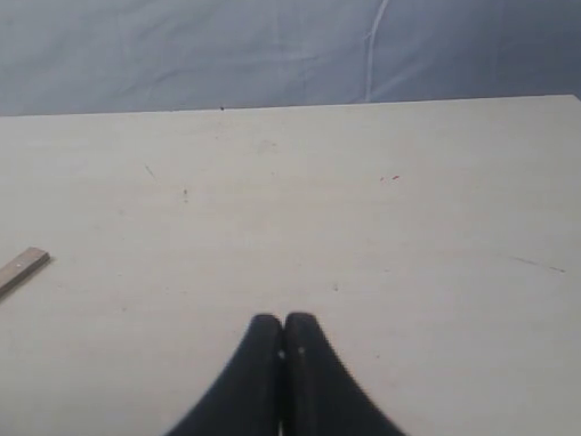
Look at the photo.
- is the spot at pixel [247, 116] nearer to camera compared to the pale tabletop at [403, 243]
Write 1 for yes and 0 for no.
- 0
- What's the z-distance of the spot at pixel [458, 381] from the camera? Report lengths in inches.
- Close to 13.0 in.
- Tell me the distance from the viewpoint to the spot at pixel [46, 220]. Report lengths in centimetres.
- Approximately 47.3 cm.
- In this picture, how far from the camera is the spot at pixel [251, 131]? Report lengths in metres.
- Roughly 0.609 m.
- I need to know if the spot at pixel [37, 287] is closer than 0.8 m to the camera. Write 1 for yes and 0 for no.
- 1
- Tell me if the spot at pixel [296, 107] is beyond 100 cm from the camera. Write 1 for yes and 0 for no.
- 0
